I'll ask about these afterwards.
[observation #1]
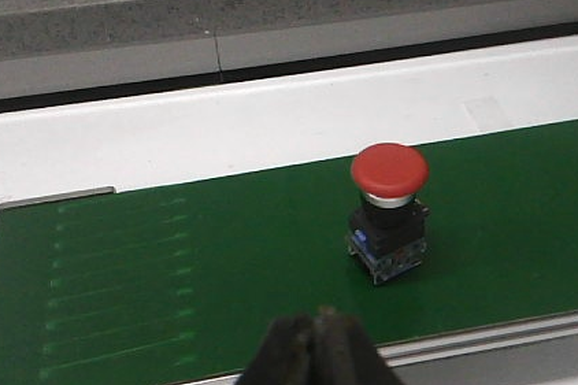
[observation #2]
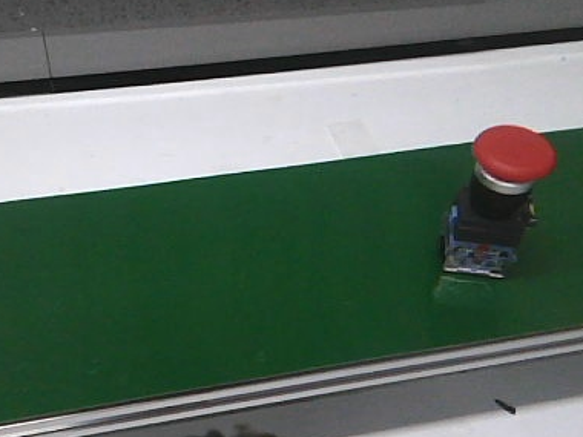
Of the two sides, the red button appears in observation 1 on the right.
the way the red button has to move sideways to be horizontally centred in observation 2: left.
